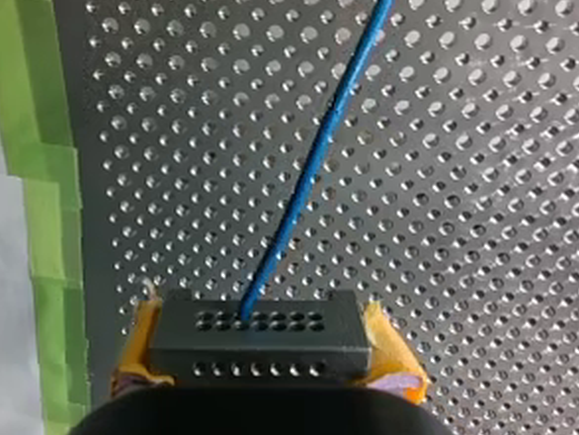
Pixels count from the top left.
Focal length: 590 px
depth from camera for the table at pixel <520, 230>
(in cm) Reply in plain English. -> Somewhere near 40.5 cm.
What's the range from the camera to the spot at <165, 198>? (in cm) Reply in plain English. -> It's about 40.8 cm away.
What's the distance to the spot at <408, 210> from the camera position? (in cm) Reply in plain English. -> I'd say 40.6 cm.
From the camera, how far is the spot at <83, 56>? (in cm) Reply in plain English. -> Looks like 36.7 cm.
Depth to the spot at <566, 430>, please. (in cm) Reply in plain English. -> 48.2 cm or so.
